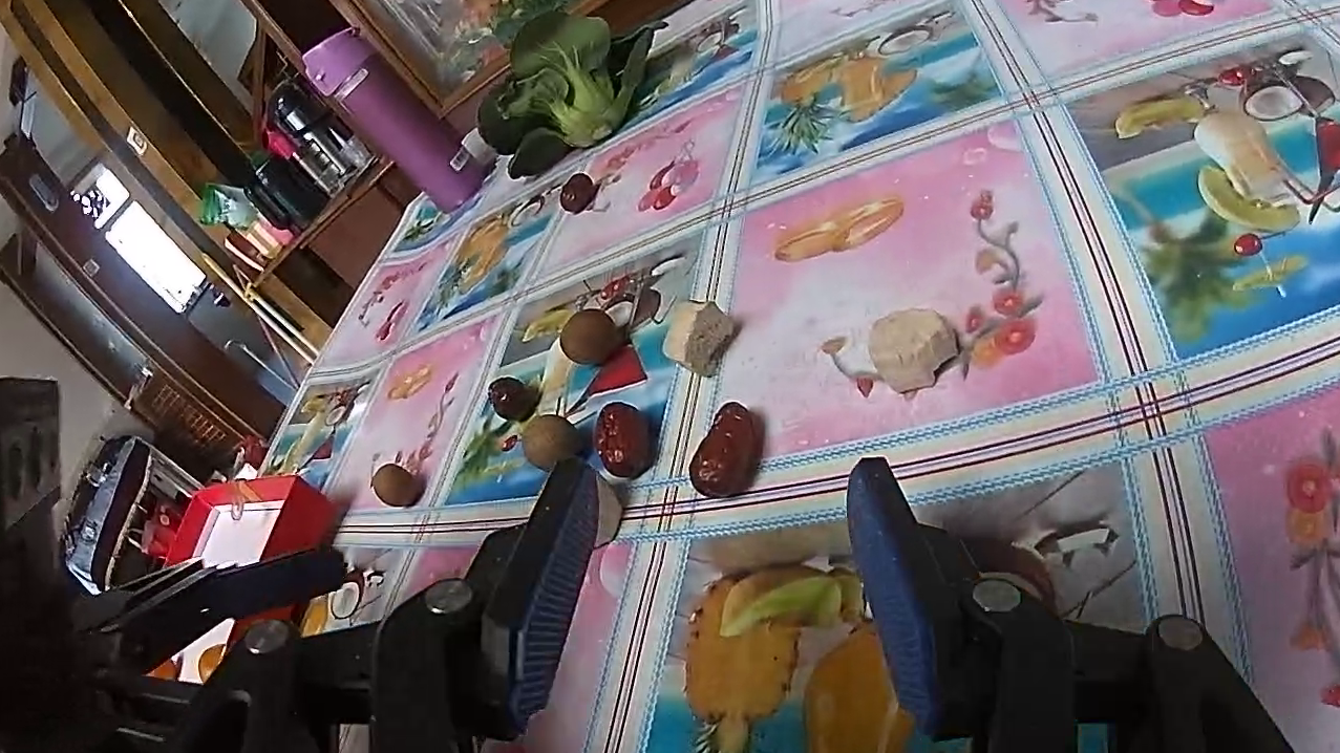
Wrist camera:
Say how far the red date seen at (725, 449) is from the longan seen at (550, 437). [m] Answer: Around 0.077 m, point to point.
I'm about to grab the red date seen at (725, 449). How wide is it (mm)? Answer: 19 mm, roughly.
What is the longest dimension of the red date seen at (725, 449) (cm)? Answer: 3.0 cm, roughly.
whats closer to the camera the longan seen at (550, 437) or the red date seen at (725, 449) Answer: I'd say the red date.
